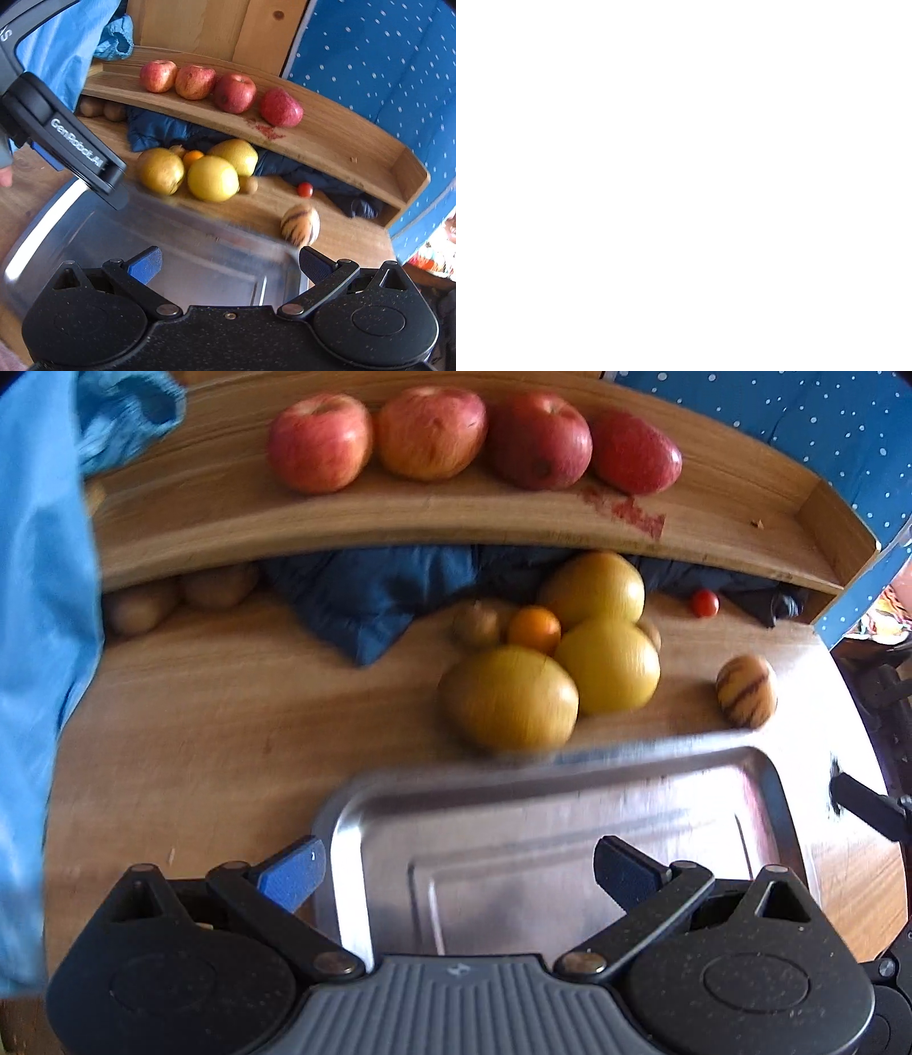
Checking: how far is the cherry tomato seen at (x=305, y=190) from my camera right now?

Roughly 32.0 centimetres.

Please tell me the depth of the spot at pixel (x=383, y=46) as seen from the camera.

I'd estimate 21.3 centimetres.

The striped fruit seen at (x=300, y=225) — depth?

23.2 centimetres, roughly.

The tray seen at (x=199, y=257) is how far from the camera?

About 21.4 centimetres from the camera.

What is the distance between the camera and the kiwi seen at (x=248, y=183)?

Estimated at 28.6 centimetres.

